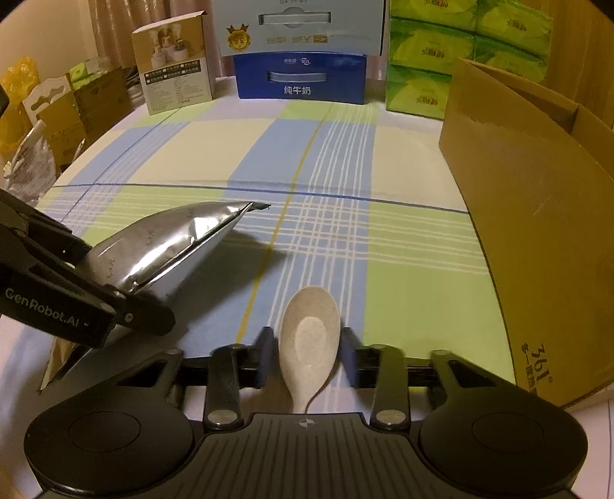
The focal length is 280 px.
> What depth would a depth sensor at the camera report for the surface at [373, 263], in millimeters? Return JSON.
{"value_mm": 211}
> What depth would a depth sensor at the camera report for the surface at [311, 142], in millimeters? Return JSON.
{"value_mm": 331}
> What depth would a depth sensor at the camera report for the surface at [87, 108], in millimeters? Return JSON.
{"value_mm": 751}
> What depth would a depth sensor at the camera report for the surface at [227, 197], in millimeters? Return JSON.
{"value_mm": 268}
